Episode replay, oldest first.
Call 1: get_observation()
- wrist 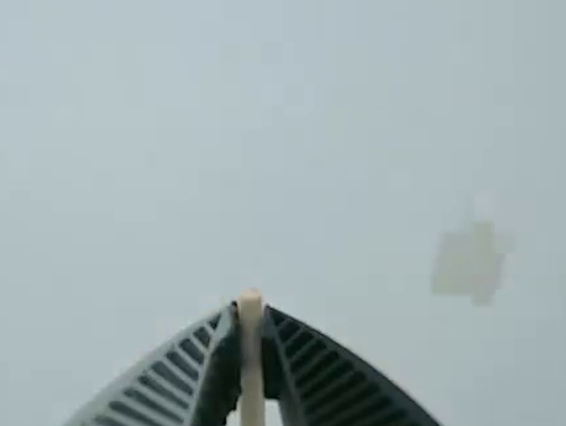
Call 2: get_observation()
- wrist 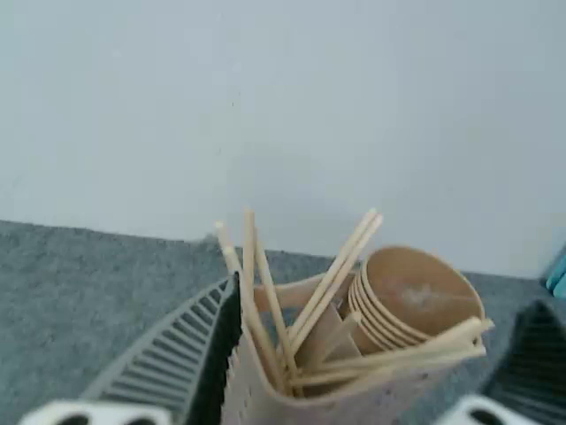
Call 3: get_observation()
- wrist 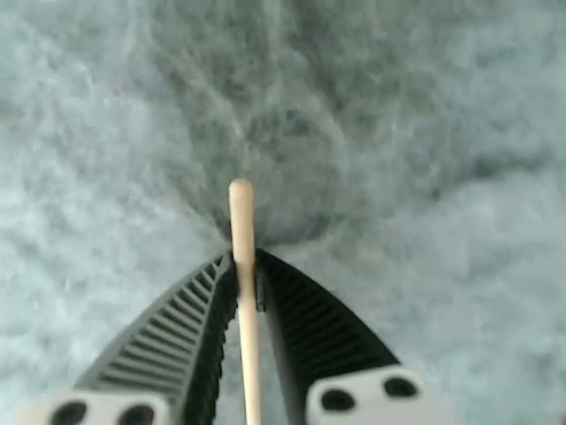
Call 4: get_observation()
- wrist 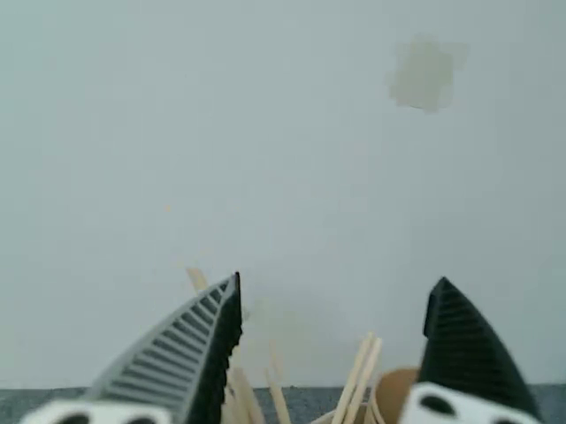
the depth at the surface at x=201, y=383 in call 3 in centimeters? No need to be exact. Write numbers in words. Eight centimetres.
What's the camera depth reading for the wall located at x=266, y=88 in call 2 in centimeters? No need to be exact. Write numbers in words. Thirty-seven centimetres.
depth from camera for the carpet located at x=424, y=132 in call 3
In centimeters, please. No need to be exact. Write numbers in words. Eleven centimetres.
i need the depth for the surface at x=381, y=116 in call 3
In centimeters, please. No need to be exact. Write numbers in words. Ten centimetres.
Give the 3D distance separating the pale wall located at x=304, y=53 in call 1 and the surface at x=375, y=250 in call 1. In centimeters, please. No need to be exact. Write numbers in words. Fifteen centimetres.
